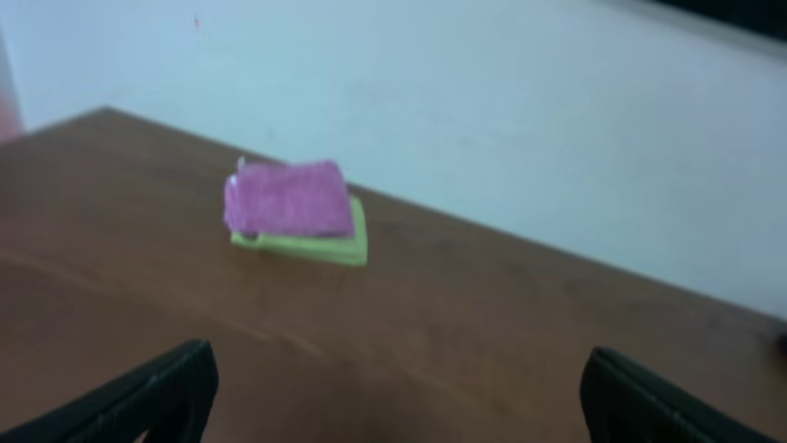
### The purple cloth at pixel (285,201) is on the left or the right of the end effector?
The purple cloth at pixel (285,201) is positioned to the gripper's left.

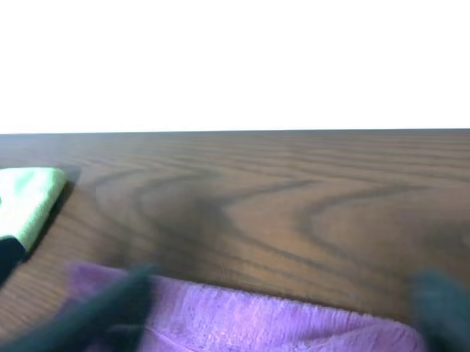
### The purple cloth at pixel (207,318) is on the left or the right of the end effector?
The purple cloth at pixel (207,318) is positioned to the gripper's left.

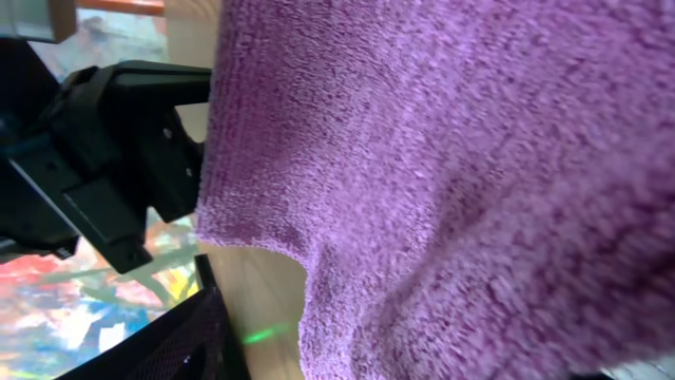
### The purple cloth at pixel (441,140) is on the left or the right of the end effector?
The purple cloth at pixel (441,140) is positioned to the gripper's right.

